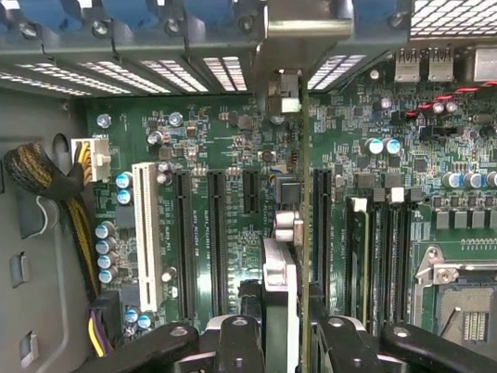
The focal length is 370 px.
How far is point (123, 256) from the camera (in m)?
0.220
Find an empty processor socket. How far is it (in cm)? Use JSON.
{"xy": [476, 309], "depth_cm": 22.1}
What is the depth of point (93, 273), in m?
0.216
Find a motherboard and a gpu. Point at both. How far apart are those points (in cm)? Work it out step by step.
Motherboard: pixel (481, 152), depth ≈ 21.2 cm
Gpu: pixel (279, 318), depth ≈ 13.2 cm
Difference across the image ≈ 14.0 cm
Depth difference = 21.2 − 13.2 = 8.0 cm
Distance = √(difference across the image² + depth difference²) = √(14.0² + 8.0²) = 16.1 cm
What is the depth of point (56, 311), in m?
0.190
